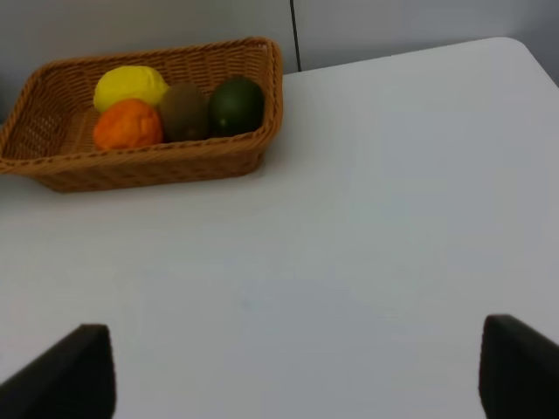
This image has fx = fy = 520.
[request] From the camera, how far is the lemon at column 128, row 82?
[reply] 563 mm
[request] Planning a pinch grasp on the orange at column 131, row 124: how wide is it?
[reply] 64 mm
